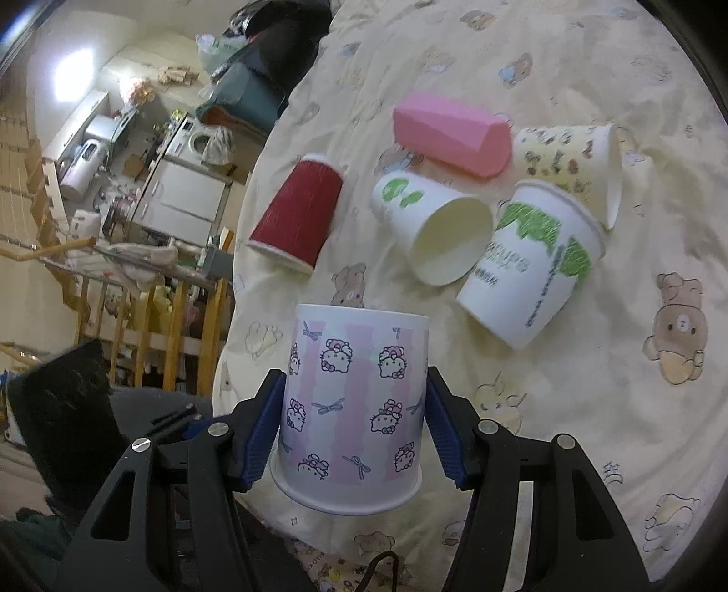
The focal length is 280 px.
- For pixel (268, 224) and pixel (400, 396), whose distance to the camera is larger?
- Pixel (268, 224)
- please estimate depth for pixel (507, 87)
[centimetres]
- 18.4 cm
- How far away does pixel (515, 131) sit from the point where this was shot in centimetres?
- 18.0 cm
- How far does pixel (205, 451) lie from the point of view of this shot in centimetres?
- 6.6 cm
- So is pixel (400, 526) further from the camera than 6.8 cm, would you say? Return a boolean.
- True
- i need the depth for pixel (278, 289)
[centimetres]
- 34.4 cm
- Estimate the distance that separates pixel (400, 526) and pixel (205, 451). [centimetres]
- 17.9 cm
